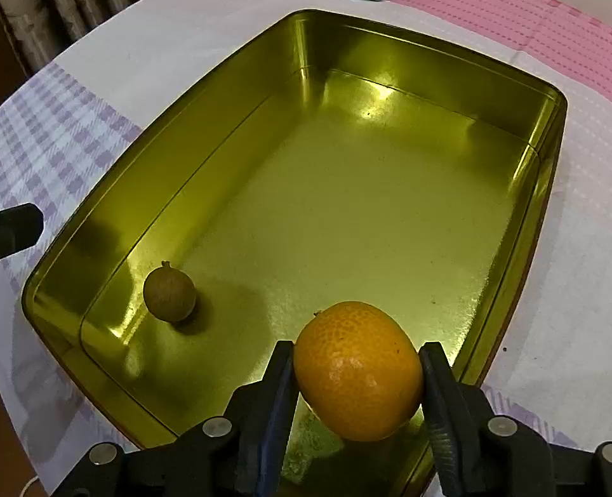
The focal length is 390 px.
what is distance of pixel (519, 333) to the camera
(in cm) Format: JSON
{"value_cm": 15.5}

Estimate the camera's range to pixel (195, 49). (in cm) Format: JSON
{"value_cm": 29.3}

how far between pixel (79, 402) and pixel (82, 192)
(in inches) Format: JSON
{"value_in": 5.3}

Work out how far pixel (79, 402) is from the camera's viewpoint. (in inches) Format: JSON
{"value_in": 6.2}

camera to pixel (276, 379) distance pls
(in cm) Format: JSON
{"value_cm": 9.9}

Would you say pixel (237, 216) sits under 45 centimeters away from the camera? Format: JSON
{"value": true}

